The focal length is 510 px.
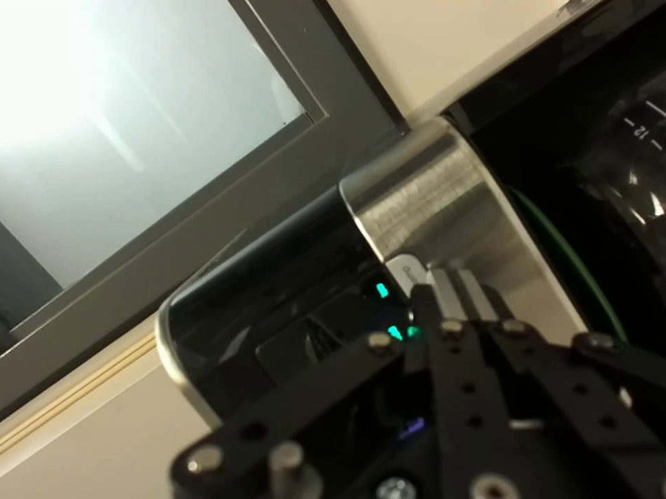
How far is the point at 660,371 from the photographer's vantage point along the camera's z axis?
0.356ft

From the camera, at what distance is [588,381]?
3.86 inches

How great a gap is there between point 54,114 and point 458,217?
2.010ft

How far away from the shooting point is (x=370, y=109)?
55.2 centimetres

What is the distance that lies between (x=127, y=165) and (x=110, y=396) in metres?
0.274

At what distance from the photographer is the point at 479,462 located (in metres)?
0.075

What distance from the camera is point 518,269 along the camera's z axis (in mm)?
174

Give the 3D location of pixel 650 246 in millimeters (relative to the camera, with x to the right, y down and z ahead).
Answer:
(124, -1, 193)

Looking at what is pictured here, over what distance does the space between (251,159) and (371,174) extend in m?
0.380

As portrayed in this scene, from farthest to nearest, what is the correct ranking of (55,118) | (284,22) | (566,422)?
(55,118) > (284,22) > (566,422)

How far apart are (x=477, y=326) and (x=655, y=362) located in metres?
0.042

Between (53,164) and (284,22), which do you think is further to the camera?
(53,164)

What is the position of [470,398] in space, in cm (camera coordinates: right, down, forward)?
(2.6, 2.8, 9.4)

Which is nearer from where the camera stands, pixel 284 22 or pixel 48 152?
pixel 284 22

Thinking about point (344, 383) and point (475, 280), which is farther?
point (475, 280)

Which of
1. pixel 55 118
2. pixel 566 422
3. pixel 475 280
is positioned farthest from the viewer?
pixel 55 118

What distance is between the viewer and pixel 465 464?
0.075m

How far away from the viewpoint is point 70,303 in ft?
1.822

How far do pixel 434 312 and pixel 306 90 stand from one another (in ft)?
1.483

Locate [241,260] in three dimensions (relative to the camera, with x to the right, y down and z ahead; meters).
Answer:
(-0.035, 0.004, 0.199)

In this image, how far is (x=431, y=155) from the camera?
0.593ft

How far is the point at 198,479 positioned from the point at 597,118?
199 millimetres

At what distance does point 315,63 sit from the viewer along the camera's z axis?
1.786ft
